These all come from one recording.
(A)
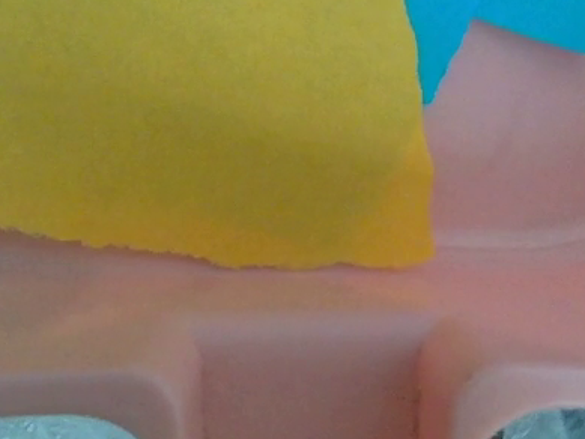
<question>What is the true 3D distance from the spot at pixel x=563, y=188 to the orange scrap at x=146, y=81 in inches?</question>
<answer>Approximately 2.2 inches</answer>
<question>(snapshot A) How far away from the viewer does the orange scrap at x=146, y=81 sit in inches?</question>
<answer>Approximately 3.0 inches</answer>
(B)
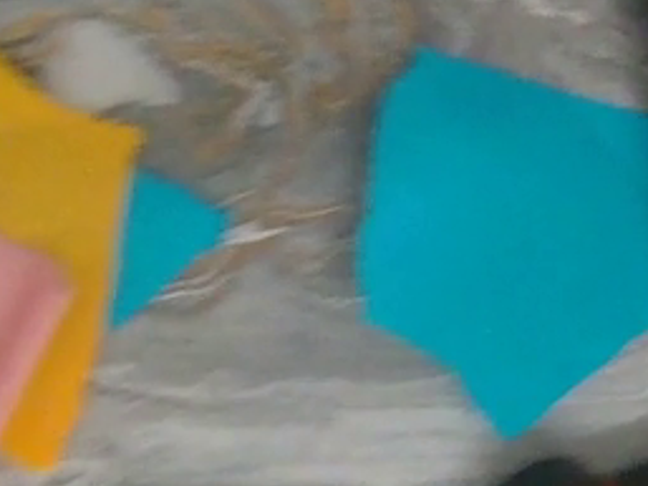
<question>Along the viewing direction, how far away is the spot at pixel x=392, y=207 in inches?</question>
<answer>Approximately 7.0 inches</answer>
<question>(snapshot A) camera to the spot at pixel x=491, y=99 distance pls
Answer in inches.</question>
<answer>Approximately 3.2 inches</answer>
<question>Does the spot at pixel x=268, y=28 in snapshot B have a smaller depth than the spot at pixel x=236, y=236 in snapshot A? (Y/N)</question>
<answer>N</answer>
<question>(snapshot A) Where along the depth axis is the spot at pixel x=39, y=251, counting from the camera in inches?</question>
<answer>Approximately 3.0 inches</answer>
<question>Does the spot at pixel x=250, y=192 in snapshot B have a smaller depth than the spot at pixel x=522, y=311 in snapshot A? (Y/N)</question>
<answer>N</answer>
